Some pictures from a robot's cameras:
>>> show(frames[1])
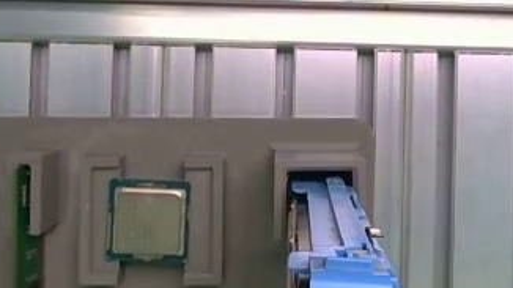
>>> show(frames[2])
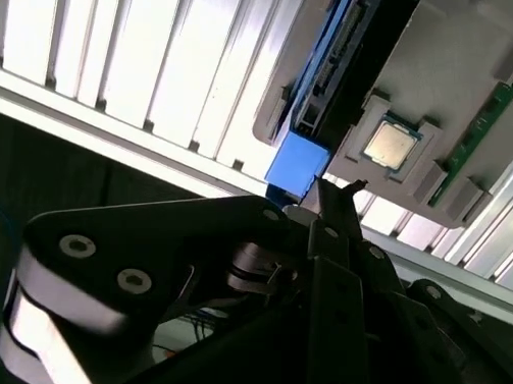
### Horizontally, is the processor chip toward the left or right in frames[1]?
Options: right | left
left

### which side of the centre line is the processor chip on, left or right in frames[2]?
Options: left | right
right

